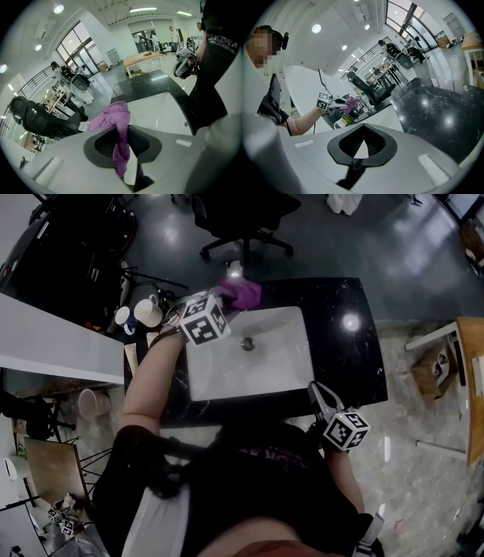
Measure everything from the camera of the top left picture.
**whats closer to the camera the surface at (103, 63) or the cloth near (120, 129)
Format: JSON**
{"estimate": "cloth near (120, 129)"}

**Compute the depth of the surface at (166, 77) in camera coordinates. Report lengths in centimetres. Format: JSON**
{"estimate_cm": 37.1}

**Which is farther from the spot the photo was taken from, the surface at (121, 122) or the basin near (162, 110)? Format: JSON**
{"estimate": "basin near (162, 110)"}

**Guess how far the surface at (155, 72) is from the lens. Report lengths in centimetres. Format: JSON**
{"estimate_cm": 46.2}

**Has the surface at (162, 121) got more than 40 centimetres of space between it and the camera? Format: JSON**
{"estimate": false}

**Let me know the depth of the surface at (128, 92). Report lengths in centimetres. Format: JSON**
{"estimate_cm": 43.8}

